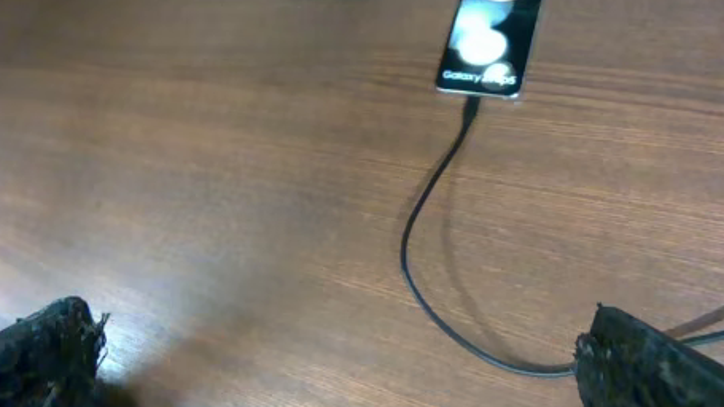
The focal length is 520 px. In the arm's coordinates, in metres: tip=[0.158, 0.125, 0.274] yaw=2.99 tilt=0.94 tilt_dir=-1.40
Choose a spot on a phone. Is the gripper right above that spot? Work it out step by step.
Phone: pixel (487, 48)
Where the gripper would land: (520, 369)
Offset right in the image ≈ 0.007 m (measured in the arm's xy plane; from this camera angle, the point appears left of the landing spot)
Offset up in the image ≈ 0.248 m
Image right, in the arm's axes = (cos(yaw), sin(yaw)) = (cos(2.99), sin(2.99)) = (-0.989, 0.151)
Image up, in the arm's axes = (-sin(yaw), cos(yaw)) = (-0.151, -0.989)
Move = offset right × image right + offset up × image up = 0.007 × (-0.989, 0.151) + 0.248 × (-0.151, -0.989) = (-0.044, -0.244) m
Target = tip + move = (0.158, 0.125) + (-0.044, -0.244) = (0.114, -0.119) m
Distance to move = √((-0.044)² + (-0.244)²) = 0.248 m
Lined up (within 0.02 m)? 0.248 ≥ 0.02, so no
